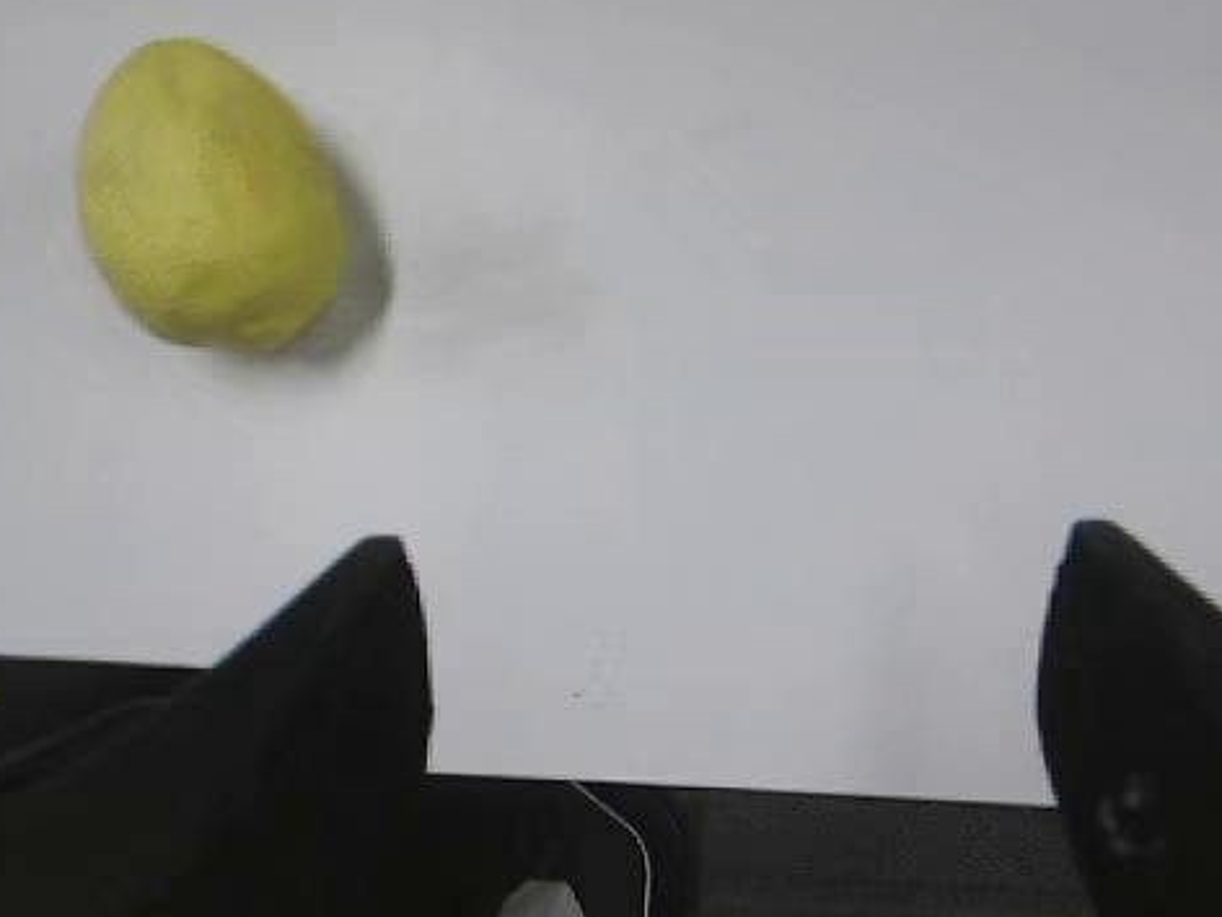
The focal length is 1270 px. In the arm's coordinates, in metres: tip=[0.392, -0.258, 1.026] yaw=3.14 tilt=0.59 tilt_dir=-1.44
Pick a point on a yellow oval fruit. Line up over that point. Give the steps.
Yellow oval fruit: pixel (208, 192)
Going straight down, the gripper lands at: (804, 592)
Offset right in the picture ≈ -0.144 m
Offset up in the picture ≈ 0.101 m
Picture right, in the arm's axes = (cos(yaw), sin(yaw)) = (cos(3.14), sin(3.14)) = (-1.000, 0.002)
Picture up, in the arm's axes = (-sin(yaw), cos(yaw)) = (-0.002, -1.000)
Move = offset right × picture right + offset up × picture up = -0.144 × (-1.000, 0.002) + 0.101 × (-0.002, -1.000) = (0.144, -0.101) m
New position = tip + move = (0.392, -0.258) + (0.144, -0.101) = (0.536, -0.359) m
Length of the move = √(0.144² + (-0.101)²) = 0.176 m
Already lined up (within 0.02 m)? 0.176 ≥ 0.02, so no
